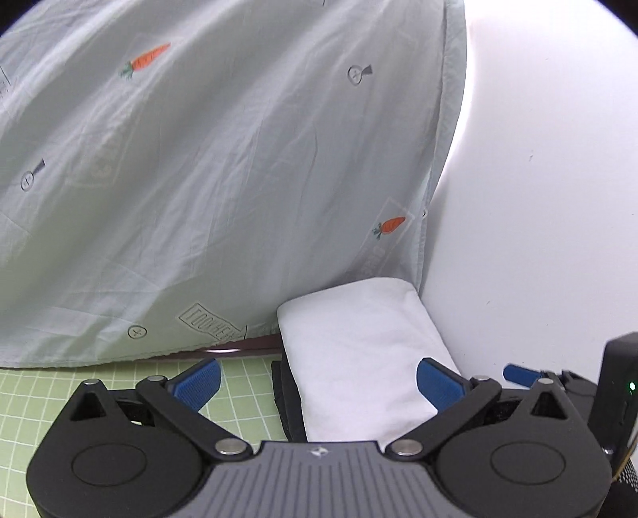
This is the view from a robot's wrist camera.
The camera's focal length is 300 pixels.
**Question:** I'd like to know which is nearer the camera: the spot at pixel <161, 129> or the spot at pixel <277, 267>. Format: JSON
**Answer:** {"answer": "spot at pixel <161, 129>"}

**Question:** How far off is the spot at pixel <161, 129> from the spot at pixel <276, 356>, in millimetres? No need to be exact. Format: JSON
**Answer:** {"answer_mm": 439}

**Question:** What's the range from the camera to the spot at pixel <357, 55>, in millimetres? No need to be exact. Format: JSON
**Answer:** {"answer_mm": 318}

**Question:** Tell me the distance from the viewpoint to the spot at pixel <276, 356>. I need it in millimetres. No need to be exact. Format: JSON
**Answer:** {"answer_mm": 559}

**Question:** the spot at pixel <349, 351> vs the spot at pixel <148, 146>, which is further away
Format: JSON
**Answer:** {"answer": "spot at pixel <349, 351>"}

